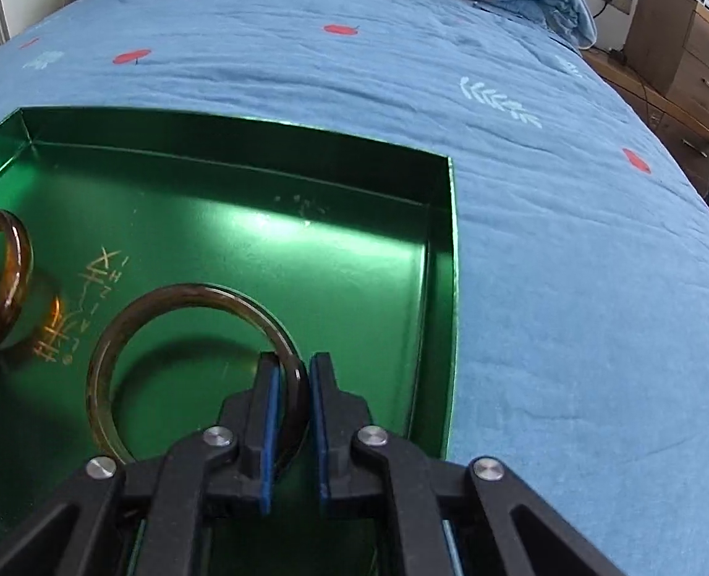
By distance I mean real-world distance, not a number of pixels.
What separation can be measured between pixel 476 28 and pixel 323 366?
0.664 metres

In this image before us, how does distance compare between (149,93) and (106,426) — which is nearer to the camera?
(106,426)

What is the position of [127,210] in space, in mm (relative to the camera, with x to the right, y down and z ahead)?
(-118, -40, 169)

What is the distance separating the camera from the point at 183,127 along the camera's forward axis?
0.181 m

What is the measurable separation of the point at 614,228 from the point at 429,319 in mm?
189

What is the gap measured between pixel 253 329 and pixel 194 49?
0.345m

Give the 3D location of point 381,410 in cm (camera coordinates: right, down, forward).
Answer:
(1.1, 4.4, 13.3)

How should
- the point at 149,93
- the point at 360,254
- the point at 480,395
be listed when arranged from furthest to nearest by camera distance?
the point at 149,93 > the point at 360,254 > the point at 480,395

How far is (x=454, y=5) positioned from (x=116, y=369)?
88.3 centimetres

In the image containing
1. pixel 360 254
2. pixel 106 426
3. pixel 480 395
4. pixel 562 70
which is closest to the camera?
pixel 106 426

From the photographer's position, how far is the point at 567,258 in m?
0.199

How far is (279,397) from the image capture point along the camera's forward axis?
10.5 cm

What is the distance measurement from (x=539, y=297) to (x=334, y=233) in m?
0.110

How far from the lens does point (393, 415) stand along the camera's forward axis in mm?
133

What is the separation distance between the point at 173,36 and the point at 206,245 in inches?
14.68

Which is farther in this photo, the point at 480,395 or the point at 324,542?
the point at 480,395

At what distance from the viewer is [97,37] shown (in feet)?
1.176

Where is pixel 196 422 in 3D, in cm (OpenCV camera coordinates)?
(-5.3, 4.7, 11.7)

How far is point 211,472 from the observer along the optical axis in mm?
66

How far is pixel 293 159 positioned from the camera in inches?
7.43

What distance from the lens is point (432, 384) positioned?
0.398ft

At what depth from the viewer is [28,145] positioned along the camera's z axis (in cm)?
19.1

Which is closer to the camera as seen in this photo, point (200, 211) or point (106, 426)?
point (106, 426)
